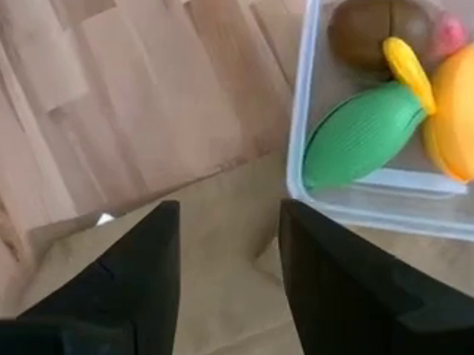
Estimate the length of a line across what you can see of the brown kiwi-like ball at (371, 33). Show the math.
Actual size ≈ 6.6 cm
Edge pixels: (329, 33), (432, 33)
Size in pixels = 432 - 329 = 103 px
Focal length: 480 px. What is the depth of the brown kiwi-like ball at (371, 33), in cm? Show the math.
Depth = focal length · actual size / size in pixels = 480 · 6.6 / 103 = 30.8 cm
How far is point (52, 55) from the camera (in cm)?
35.0
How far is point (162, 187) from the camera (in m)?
0.345
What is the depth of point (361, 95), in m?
0.314
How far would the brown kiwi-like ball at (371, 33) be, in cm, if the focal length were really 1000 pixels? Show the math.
Depth = focal length · actual size / size in pixels = 1000 · 6.6 / 103 = 64.1 cm
